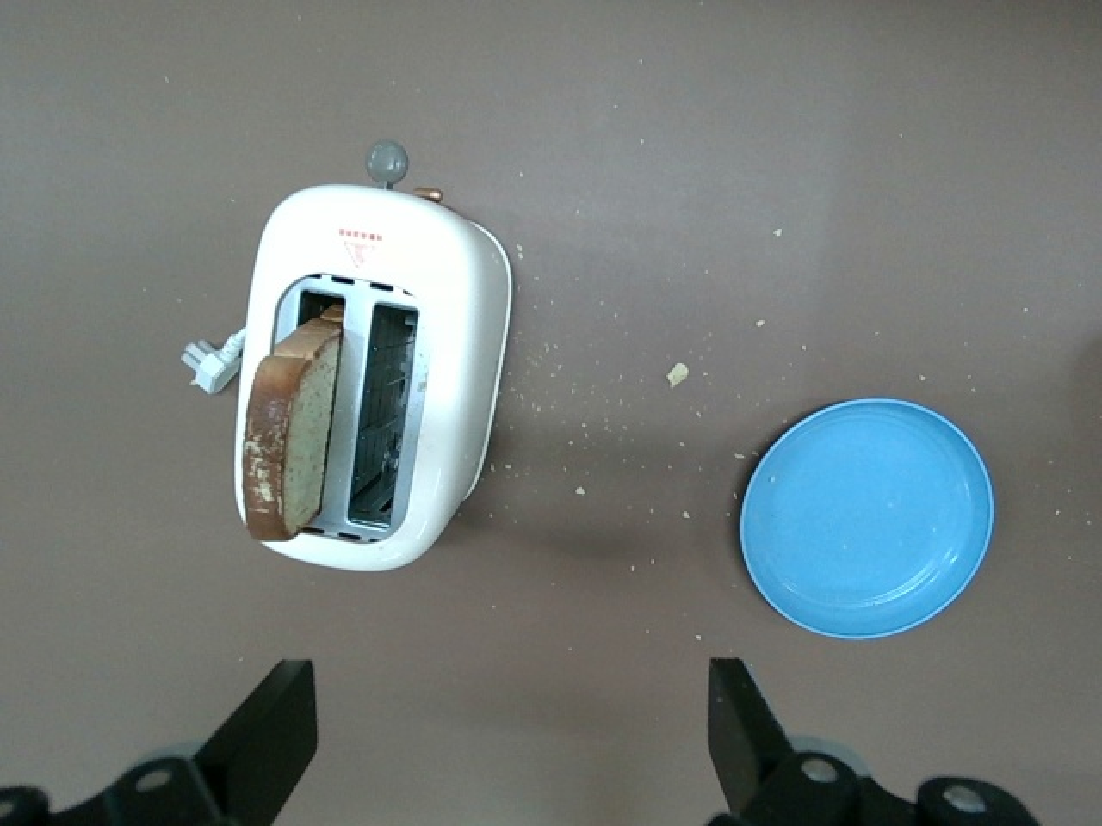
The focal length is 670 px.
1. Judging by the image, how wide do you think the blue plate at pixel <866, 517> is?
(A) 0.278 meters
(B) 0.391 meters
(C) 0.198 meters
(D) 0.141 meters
(C) 0.198 meters
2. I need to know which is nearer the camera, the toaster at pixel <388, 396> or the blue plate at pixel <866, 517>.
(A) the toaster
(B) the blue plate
(A) the toaster
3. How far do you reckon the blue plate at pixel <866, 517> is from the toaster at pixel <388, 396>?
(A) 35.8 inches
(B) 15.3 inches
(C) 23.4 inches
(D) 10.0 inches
(B) 15.3 inches
